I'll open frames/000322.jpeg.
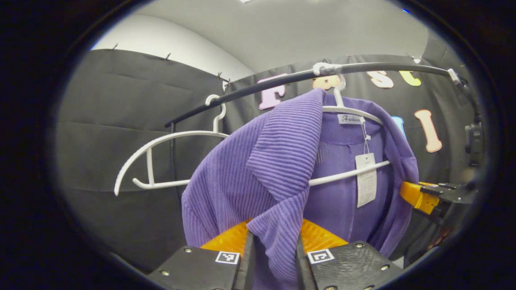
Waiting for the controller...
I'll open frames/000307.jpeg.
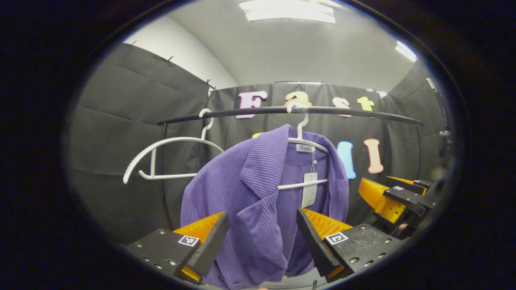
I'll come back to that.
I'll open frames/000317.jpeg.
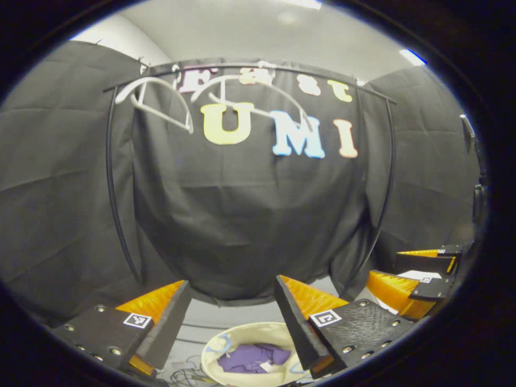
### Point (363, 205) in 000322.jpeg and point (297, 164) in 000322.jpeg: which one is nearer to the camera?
Point (297, 164) in 000322.jpeg.

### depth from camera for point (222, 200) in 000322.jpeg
Roughly 4.7in.

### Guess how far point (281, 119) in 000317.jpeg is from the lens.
Roughly 35.0in.

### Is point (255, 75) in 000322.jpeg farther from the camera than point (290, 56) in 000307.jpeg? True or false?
False.

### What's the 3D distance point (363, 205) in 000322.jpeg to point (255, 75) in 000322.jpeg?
Roughly 52.5in.

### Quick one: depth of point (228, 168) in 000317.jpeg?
Roughly 34.3in.

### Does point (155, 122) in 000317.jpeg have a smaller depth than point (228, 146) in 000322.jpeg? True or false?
False.

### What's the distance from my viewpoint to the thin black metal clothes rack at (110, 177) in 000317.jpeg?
Roughly 14.8in.

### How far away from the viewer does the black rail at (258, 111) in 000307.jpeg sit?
Roughly 11.3in.

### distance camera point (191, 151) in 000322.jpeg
Roughly 37.9in.

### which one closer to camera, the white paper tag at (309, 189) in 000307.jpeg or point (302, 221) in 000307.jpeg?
Point (302, 221) in 000307.jpeg.

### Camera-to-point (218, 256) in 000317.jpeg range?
Roughly 35.7in.

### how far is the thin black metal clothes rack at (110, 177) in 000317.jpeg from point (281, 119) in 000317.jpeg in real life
Roughly 34.9in.

